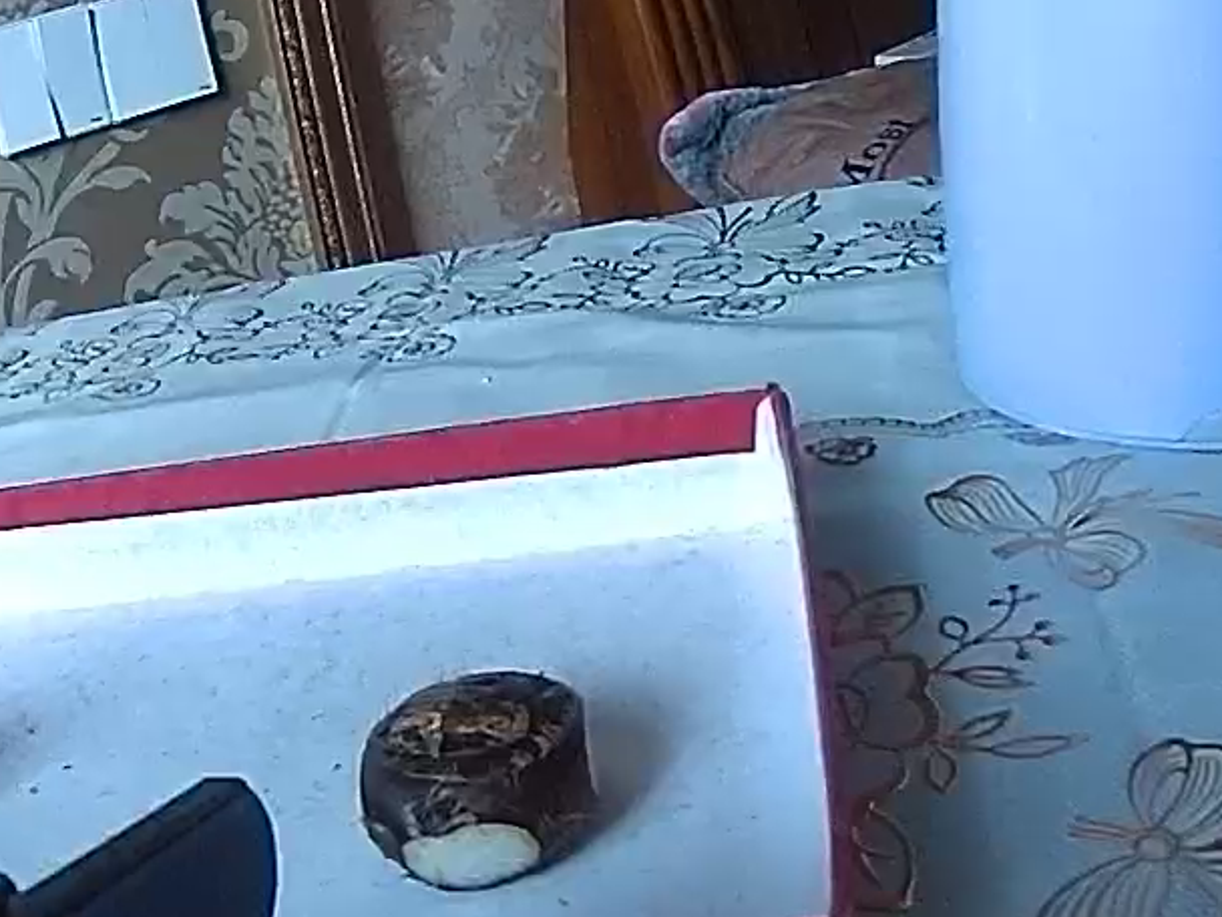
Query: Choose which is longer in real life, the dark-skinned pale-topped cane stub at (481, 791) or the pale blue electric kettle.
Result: The pale blue electric kettle.
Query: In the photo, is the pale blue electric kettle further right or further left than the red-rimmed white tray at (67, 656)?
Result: Right.
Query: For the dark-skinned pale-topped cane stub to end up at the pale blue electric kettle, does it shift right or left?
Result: Right.
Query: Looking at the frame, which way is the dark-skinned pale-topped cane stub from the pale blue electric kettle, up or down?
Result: Down.
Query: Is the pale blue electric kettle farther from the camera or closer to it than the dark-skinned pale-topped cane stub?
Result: Farther.
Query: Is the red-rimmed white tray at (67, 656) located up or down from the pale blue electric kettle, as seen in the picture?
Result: Down.
